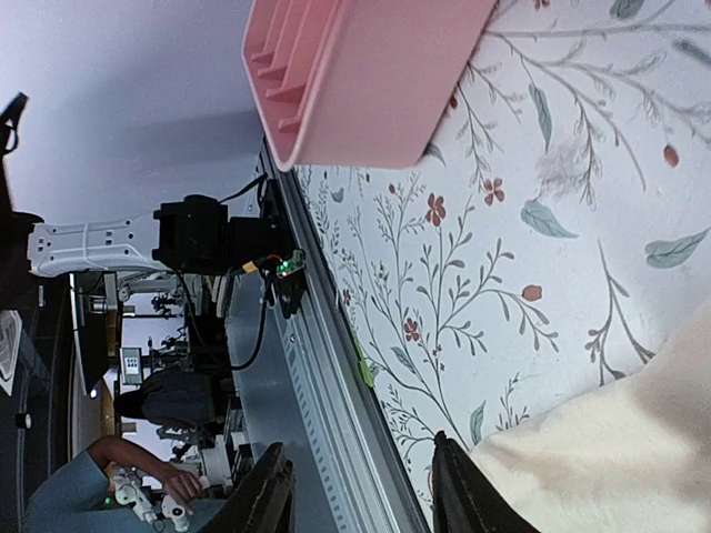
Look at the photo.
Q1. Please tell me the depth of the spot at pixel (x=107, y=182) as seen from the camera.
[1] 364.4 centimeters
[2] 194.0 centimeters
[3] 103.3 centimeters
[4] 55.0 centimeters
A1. [4] 55.0 centimeters

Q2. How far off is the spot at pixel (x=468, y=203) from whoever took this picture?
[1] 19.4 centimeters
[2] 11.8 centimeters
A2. [1] 19.4 centimeters

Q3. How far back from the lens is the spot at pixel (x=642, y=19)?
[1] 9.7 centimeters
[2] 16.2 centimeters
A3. [1] 9.7 centimeters

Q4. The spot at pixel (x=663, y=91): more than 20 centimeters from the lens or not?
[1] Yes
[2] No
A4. [2] No

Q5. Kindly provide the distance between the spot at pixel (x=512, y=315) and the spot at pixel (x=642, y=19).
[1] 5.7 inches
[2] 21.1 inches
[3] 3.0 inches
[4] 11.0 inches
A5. [1] 5.7 inches

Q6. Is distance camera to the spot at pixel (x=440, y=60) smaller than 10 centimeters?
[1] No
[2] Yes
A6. [1] No

